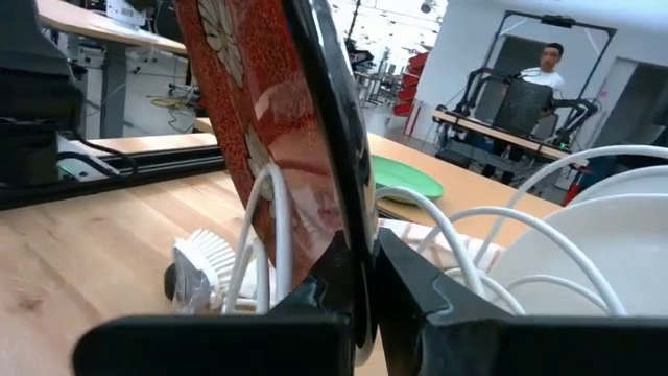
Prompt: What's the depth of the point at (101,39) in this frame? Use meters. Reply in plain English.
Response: Relative to the camera, the point at (101,39) sits at a depth of 1.57 m.

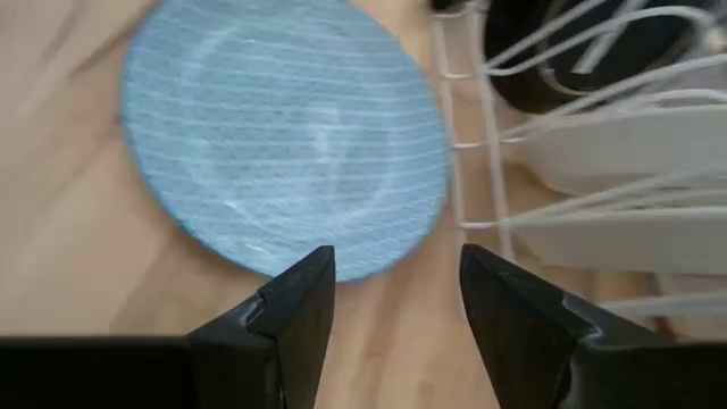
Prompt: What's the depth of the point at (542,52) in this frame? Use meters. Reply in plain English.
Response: Relative to the camera, the point at (542,52) sits at a depth of 0.31 m.

